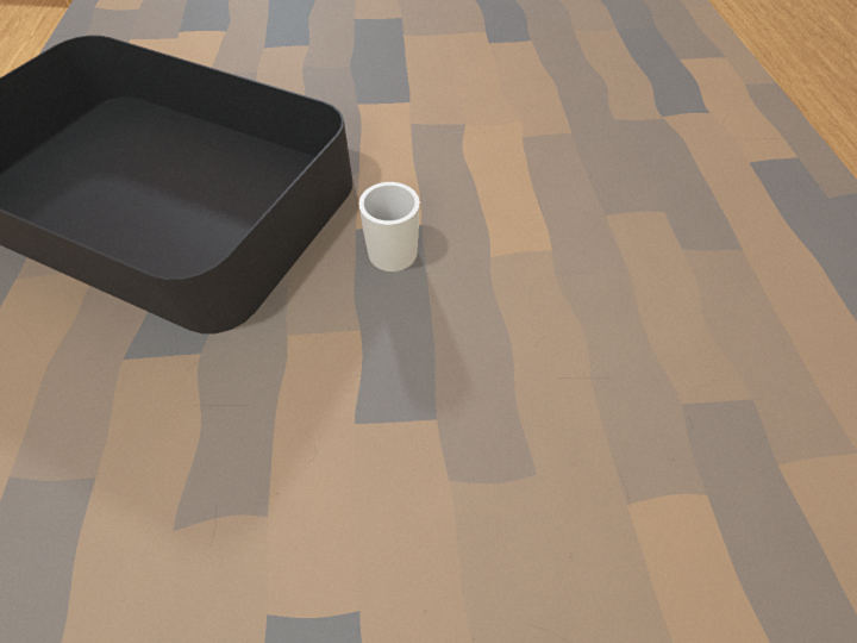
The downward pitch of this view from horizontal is 56°.
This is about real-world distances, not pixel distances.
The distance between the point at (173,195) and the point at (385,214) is 172 mm.
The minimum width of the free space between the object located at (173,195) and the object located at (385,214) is 38 mm.
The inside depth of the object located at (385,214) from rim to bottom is 40 mm.
